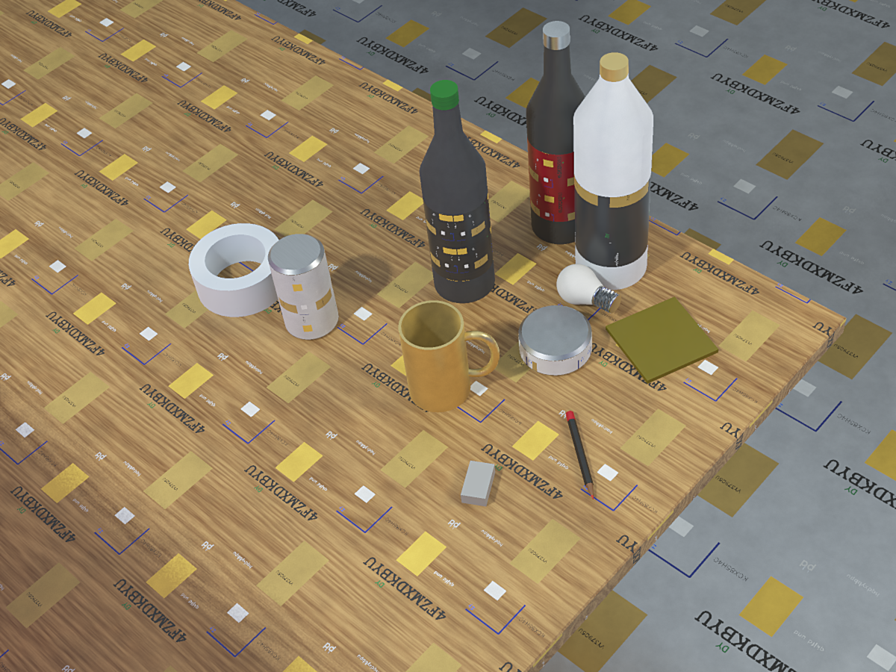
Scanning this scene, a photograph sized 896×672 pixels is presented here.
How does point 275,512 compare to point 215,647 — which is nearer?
point 215,647

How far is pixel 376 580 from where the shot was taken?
4.488 ft

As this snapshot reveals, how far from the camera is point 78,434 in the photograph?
5.010 ft

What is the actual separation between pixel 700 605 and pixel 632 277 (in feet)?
2.345

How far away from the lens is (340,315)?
161.5 cm

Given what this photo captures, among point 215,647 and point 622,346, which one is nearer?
point 215,647

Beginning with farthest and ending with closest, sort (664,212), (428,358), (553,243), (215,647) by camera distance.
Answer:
(664,212) > (553,243) > (428,358) > (215,647)

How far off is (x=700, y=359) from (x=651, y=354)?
5.6 centimetres

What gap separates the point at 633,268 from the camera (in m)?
1.587

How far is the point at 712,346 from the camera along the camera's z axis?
60.13 inches

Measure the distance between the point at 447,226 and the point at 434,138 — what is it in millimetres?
110

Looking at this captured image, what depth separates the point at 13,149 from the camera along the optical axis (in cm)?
187.6

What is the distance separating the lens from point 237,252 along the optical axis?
167.7 centimetres

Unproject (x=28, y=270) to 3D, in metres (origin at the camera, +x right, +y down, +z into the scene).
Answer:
(-0.545, -0.085, 1.712)

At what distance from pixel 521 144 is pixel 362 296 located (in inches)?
50.29

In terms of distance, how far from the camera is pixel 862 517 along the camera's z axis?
2160mm

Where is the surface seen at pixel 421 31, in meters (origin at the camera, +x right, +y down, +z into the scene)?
(-0.063, -0.721, 3.121)
